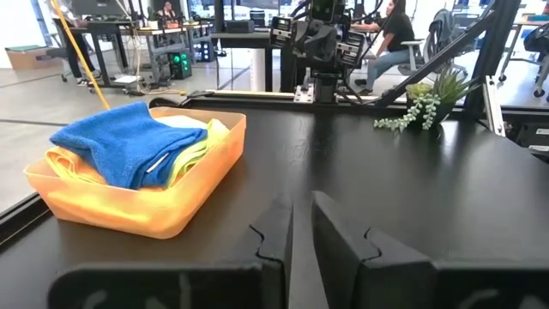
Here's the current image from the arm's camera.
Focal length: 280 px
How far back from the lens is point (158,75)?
454.3 centimetres
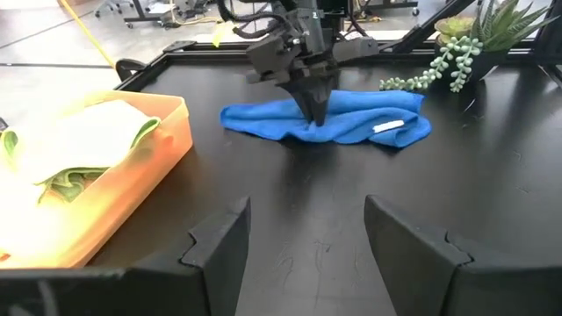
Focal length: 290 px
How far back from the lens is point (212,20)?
397.3 centimetres
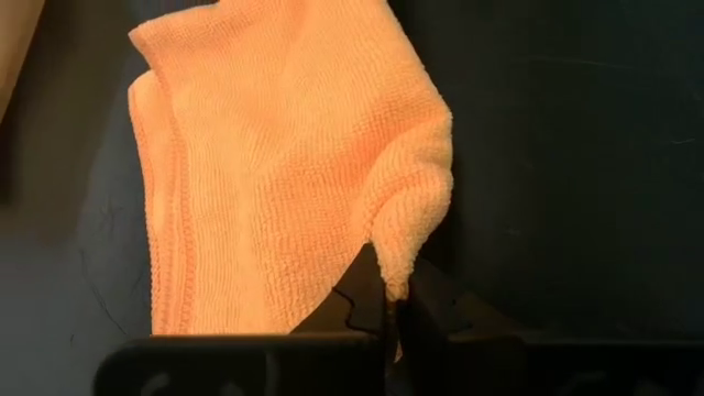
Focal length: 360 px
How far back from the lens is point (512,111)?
14.5 centimetres
